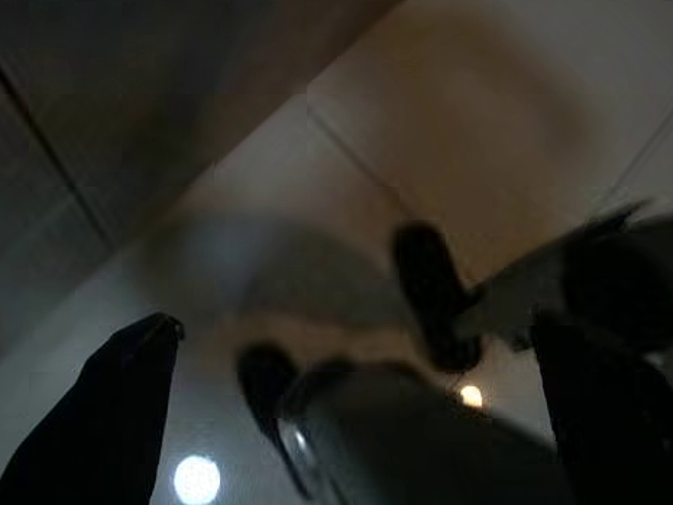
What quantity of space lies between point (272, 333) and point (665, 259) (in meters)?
0.420

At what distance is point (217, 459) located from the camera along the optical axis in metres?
0.639

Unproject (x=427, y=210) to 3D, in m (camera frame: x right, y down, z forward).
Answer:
(0.115, -0.054, 0.749)

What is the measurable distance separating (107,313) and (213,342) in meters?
0.119

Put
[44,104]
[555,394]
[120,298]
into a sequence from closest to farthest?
[555,394], [44,104], [120,298]

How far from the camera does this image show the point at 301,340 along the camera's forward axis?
680 millimetres

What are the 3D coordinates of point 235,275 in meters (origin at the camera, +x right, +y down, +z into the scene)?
(-0.117, 0.026, 0.667)

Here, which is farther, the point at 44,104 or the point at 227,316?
the point at 227,316

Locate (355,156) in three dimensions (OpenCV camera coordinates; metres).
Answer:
(0.023, -0.121, 0.733)

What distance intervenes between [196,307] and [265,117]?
23.7cm

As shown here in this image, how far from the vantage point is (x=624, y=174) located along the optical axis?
0.843 meters

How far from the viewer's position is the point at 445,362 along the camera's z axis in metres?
0.714

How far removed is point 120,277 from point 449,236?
40.3cm

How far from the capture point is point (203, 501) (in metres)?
0.630

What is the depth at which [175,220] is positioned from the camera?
65.7cm

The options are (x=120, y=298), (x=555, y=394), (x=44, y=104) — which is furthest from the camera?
(x=120, y=298)

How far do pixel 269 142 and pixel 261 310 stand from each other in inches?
7.91

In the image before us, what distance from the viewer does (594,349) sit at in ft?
0.297

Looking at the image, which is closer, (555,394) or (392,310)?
(555,394)

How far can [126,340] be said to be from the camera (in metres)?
0.094

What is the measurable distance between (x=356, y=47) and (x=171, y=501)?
23.35 inches

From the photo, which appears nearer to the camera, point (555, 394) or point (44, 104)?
point (555, 394)

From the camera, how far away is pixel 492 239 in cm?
77.4
